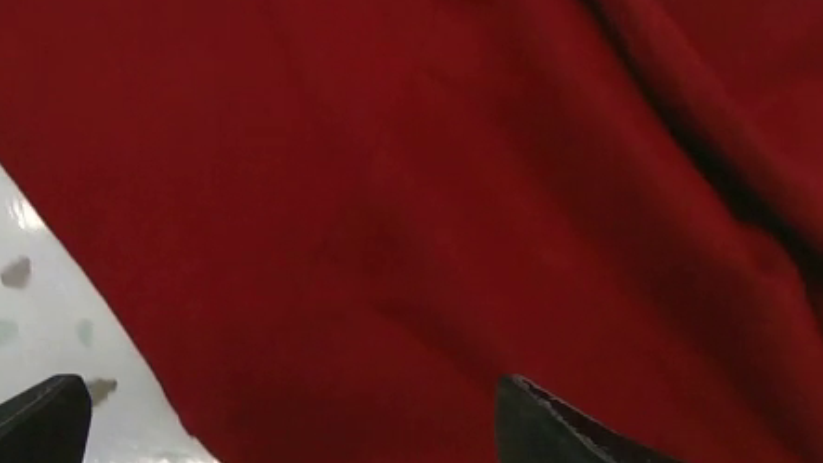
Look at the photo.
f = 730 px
At what distance from the camera does the red cloth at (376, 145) appear? Answer in centimeters. Round it. Digits only.
Answer: 22
I'm aiming for the red cloth: left or right from here?
Answer: right
